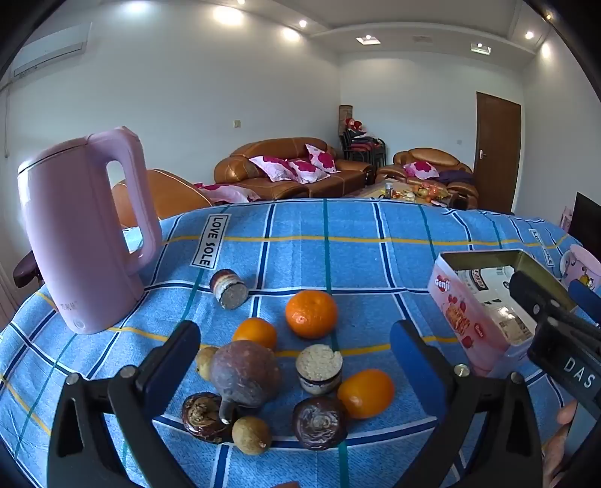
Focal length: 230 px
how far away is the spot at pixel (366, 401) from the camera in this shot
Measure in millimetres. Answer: 117 millimetres
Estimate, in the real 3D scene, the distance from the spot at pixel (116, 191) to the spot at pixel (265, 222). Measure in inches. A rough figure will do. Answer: 47 inches
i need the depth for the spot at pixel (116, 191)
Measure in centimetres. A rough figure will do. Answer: 97 centimetres
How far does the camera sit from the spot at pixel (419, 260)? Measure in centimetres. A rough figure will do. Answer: 27 centimetres
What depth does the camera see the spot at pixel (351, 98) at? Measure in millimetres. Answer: 3539 millimetres
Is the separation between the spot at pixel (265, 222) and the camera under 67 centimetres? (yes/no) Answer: Yes
